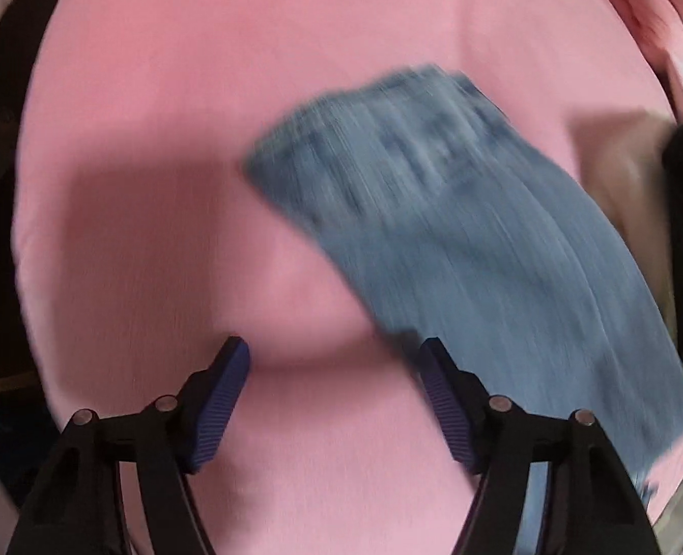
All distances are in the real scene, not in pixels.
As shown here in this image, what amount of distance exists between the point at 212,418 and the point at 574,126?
0.310 m

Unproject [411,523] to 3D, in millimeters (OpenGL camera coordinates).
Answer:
(39, -139, -133)

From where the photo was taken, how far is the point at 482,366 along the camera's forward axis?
136 mm

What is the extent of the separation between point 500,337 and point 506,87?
17.5cm

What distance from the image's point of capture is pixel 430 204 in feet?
0.462

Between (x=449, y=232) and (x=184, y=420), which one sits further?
(x=449, y=232)

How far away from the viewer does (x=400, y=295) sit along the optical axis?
13.6 centimetres

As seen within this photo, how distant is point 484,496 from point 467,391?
41mm

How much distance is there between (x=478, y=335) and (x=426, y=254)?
47 millimetres

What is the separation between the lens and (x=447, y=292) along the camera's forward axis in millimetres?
139

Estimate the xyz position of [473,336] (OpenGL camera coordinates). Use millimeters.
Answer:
(62, -28, -138)

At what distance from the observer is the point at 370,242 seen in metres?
0.137

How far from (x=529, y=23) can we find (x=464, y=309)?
0.311 m

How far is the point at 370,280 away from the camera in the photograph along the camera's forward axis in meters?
0.135

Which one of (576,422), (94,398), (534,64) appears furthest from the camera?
(534,64)

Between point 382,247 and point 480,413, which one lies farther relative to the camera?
point 382,247

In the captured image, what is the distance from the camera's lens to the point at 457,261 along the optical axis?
0.141 metres

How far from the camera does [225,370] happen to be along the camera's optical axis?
3.79 inches

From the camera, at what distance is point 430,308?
137mm

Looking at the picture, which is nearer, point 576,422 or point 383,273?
point 576,422

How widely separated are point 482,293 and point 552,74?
9.11 inches

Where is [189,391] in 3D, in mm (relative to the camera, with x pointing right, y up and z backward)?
(-45, -35, -82)

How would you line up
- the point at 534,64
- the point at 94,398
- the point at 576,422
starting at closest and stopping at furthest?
the point at 576,422 → the point at 94,398 → the point at 534,64
